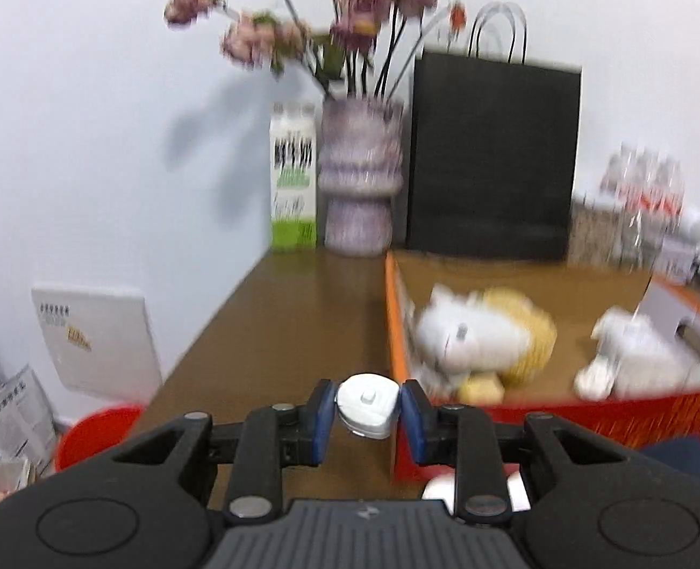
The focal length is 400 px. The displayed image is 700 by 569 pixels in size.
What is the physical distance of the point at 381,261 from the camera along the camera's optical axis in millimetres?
601

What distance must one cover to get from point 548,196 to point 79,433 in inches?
45.48

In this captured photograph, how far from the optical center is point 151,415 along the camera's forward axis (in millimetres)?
276

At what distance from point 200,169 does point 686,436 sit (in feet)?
2.663

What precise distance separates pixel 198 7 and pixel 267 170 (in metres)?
0.334

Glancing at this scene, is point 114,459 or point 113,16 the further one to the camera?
point 113,16

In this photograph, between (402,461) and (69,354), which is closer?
(402,461)

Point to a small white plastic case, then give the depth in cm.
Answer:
(368, 397), 14.2 cm

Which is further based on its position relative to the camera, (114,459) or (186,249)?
(186,249)

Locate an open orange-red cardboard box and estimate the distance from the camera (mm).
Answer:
(392,318), 274 mm

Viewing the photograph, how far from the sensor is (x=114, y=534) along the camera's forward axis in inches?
1.79

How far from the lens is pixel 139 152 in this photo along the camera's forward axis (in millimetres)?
717

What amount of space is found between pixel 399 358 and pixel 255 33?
42.8 centimetres

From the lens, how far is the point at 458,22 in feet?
1.322

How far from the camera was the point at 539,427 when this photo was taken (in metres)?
0.087

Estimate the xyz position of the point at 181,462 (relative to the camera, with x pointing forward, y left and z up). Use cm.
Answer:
(7.2, 3.5, -3.6)

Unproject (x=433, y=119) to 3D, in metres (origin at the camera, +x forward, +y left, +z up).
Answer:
(0.549, -0.121, 0.243)

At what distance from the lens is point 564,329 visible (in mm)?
403

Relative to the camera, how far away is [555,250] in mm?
587
